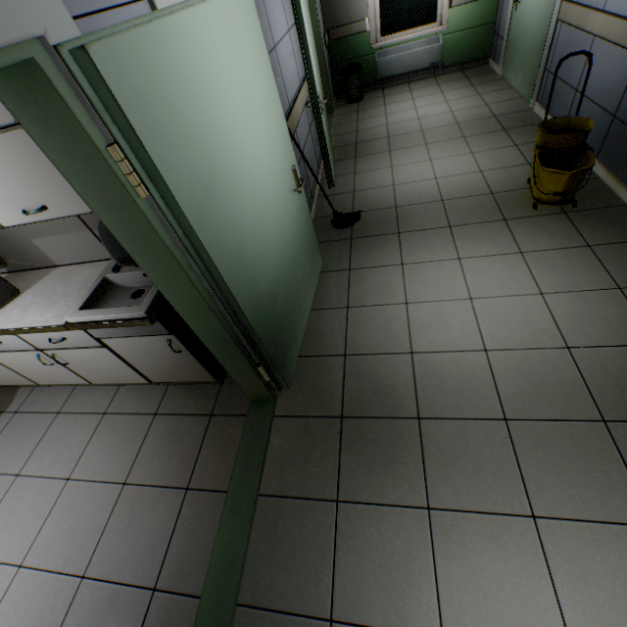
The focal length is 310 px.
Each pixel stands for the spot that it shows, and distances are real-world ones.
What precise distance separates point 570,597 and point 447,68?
7810 mm

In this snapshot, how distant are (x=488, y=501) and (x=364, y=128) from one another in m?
5.53

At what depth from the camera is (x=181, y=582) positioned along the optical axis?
1.74 meters

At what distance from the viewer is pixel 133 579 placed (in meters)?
1.80

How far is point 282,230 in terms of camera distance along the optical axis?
2.21 metres

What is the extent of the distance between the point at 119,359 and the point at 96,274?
2.06 ft

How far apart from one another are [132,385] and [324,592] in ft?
7.11

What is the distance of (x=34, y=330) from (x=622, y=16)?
17.4ft

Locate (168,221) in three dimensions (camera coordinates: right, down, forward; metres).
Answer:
(-0.58, -0.37, 1.26)

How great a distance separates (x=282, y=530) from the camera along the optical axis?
1787 mm

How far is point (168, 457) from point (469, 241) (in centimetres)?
313

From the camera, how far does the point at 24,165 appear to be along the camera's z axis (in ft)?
4.46

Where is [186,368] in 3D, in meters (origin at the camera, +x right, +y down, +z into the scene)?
(-0.94, 0.41, 2.33)

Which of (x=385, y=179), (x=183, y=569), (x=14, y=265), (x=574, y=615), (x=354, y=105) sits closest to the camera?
(x=574, y=615)

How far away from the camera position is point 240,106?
5.44 ft

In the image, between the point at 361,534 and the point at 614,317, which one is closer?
the point at 361,534

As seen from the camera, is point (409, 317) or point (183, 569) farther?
point (409, 317)

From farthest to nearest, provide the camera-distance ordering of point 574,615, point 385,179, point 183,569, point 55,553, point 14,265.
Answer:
point 385,179 > point 14,265 > point 55,553 > point 183,569 > point 574,615

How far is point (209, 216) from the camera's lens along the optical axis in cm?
140

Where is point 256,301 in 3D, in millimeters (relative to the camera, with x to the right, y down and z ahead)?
(-335, -72, 1831)

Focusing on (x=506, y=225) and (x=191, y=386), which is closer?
(x=191, y=386)

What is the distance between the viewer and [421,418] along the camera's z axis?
2.01 m

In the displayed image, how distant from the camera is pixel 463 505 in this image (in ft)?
5.49
